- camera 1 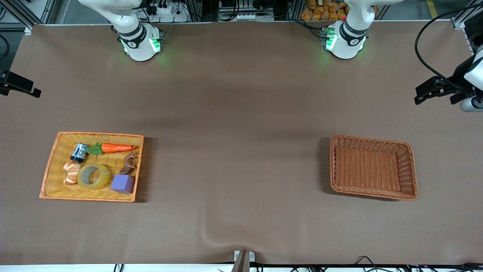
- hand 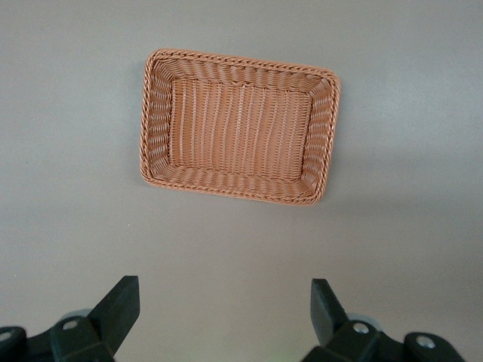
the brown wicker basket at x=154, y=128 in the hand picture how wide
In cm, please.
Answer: 24.3 centimetres.
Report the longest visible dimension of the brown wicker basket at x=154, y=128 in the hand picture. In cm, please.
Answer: 34.5 centimetres.
